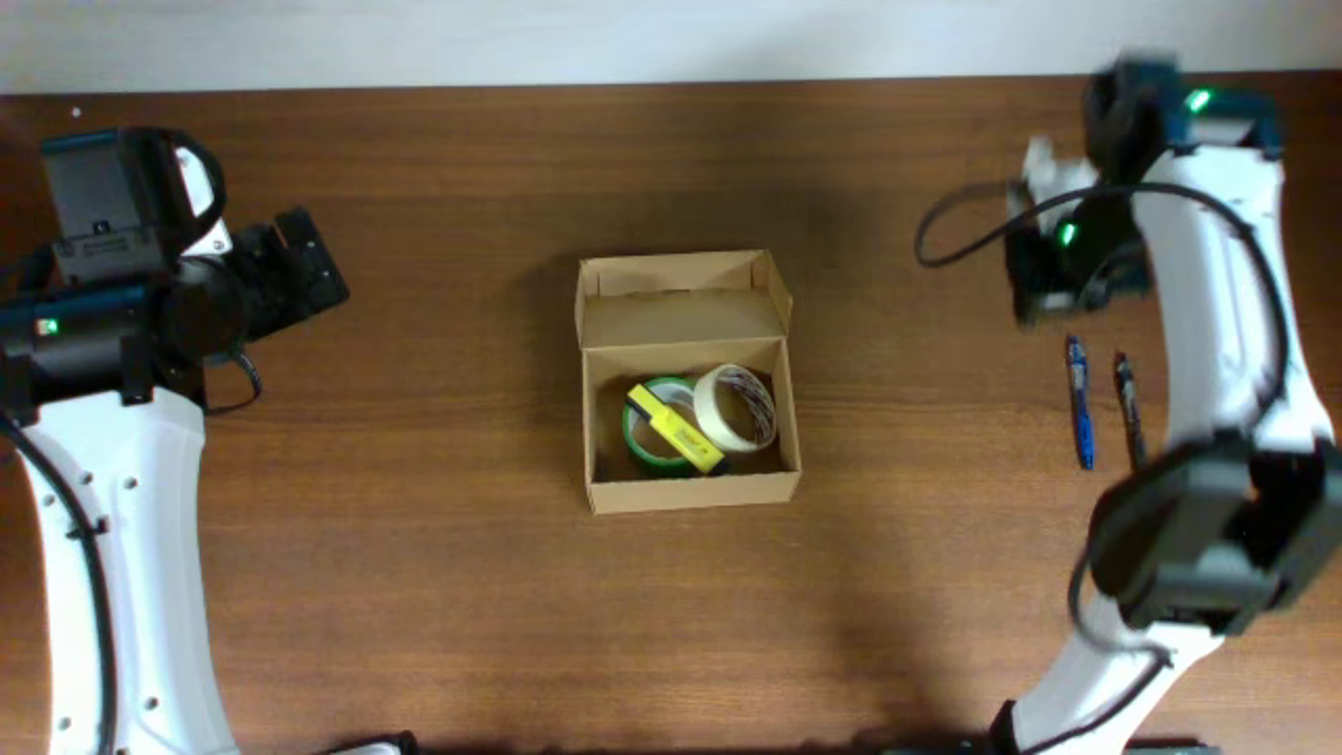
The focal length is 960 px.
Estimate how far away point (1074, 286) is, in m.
0.702
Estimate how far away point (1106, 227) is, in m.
0.637
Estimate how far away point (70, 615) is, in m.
0.397
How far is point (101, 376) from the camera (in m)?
0.421
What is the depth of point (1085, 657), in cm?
60.2
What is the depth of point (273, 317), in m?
0.612
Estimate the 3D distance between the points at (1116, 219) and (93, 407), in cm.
59.3
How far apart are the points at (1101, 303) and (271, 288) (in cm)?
59.2
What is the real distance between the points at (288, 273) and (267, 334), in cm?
4.2
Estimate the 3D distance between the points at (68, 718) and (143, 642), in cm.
3.9
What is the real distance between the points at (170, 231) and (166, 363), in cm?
10.0
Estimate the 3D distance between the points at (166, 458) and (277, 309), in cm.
20.2
